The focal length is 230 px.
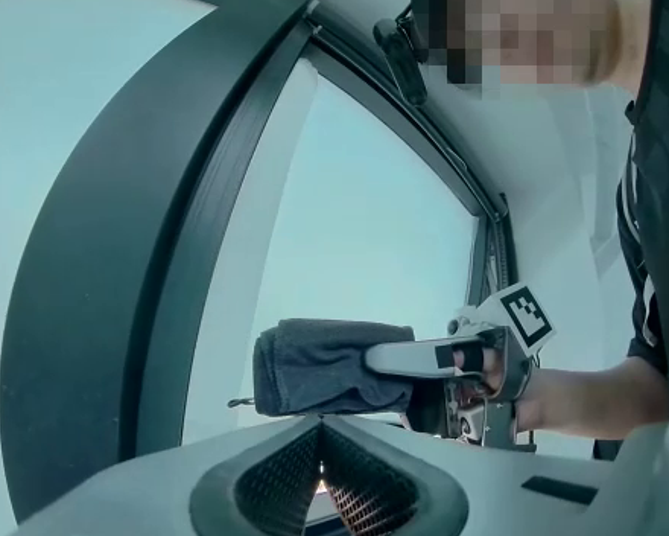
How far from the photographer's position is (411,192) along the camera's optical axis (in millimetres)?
584

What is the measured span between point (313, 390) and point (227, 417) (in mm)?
238

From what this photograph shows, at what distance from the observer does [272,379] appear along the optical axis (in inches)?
5.93

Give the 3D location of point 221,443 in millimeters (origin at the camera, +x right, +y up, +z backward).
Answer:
(-41, -63, -62)

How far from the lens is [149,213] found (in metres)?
0.108

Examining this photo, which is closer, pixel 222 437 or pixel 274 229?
pixel 222 437

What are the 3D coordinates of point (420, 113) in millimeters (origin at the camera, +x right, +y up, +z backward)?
(194, 351, -472)

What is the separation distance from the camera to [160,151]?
0.116 meters

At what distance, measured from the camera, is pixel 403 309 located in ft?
1.767

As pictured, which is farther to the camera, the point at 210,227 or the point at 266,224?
the point at 266,224

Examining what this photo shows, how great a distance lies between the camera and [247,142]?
0.632 feet

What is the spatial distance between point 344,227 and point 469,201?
1.841 feet

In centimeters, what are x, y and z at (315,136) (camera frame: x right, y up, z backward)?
(-3.3, 25.2, -41.8)

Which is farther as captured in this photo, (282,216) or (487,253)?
(487,253)

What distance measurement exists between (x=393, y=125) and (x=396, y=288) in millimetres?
400

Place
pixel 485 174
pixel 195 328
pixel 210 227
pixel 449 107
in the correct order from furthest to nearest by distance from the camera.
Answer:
pixel 485 174, pixel 449 107, pixel 210 227, pixel 195 328

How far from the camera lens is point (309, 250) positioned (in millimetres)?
395

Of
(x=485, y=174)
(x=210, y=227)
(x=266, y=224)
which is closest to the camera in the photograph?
(x=210, y=227)

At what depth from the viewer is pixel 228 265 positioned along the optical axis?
0.311m

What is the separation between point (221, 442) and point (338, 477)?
0.176ft

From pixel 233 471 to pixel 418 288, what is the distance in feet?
1.924

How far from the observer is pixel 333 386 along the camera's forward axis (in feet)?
0.518

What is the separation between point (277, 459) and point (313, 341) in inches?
4.01
